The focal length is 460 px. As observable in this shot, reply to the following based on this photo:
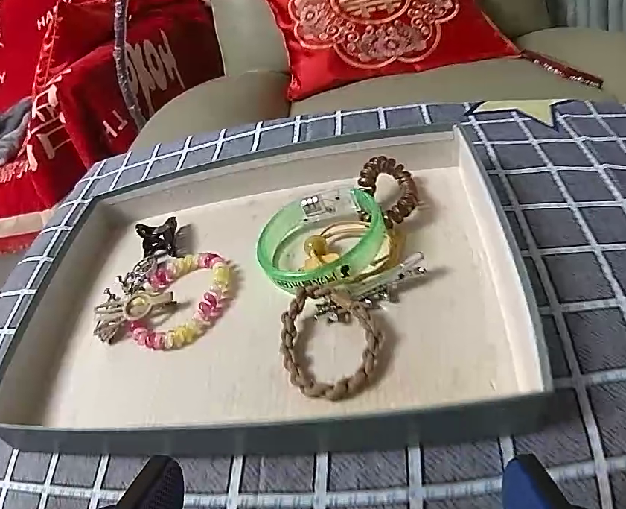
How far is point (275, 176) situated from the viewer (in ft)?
1.094

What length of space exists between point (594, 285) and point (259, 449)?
0.189 meters

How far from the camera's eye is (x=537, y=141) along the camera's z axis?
1.075 feet

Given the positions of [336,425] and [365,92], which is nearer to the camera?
[336,425]

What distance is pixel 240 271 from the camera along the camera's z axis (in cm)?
27.6

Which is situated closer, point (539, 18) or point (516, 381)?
point (516, 381)

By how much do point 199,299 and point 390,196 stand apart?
140 millimetres

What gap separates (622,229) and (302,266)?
0.200 m

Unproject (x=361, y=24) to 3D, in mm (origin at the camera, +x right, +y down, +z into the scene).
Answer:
(79, -418, 748)

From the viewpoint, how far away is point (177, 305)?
268 mm

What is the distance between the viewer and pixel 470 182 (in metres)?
0.282

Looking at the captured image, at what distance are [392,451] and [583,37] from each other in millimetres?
876

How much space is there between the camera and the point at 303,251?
276 millimetres

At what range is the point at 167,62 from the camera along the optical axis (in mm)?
1097

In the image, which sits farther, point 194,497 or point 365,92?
point 365,92

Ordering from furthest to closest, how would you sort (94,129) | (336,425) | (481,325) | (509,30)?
(509,30)
(94,129)
(481,325)
(336,425)

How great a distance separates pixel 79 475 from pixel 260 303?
13.9 cm

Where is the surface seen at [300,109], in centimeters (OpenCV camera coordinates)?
(-2.3, -24.9, 75.5)

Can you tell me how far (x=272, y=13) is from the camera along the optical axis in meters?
0.913

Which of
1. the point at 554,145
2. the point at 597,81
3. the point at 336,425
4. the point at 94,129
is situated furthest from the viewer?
the point at 94,129

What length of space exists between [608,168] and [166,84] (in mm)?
1058

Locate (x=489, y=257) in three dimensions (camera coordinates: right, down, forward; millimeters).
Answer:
(96, -1, 239)

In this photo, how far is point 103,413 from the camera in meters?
0.222
